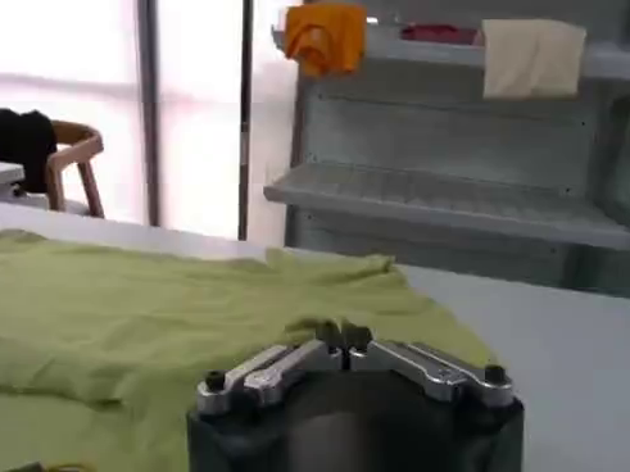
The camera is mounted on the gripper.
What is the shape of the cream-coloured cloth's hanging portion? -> The hanging portion is roughly rectangular.
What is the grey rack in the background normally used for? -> Storing or displaying items
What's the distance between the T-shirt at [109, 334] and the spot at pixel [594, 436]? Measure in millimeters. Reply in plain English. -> It's about 350 mm.
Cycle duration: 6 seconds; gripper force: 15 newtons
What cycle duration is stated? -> The stated cycle duration is 6 seconds.
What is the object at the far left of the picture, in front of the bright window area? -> It is a wooden chair with something black draped over it.
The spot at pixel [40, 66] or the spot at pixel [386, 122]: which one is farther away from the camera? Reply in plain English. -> The spot at pixel [40, 66].
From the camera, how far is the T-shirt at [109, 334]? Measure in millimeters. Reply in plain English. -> Depth: 332 mm.
